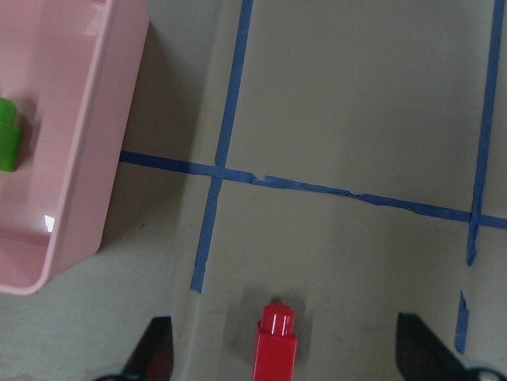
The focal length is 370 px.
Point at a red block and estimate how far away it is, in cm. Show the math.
Position in the image: (275, 351)
Edges: (258, 340), (295, 344)
Size in the image = √((295 - 258)² + (344 - 340)²) = 37 px
Real size ≈ 3.0 cm
Depth = focal length · real size / size in the image = 370 · 3.0 / 37 = 30.0 cm
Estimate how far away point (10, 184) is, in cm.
31.6
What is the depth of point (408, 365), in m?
0.134
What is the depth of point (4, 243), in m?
0.309
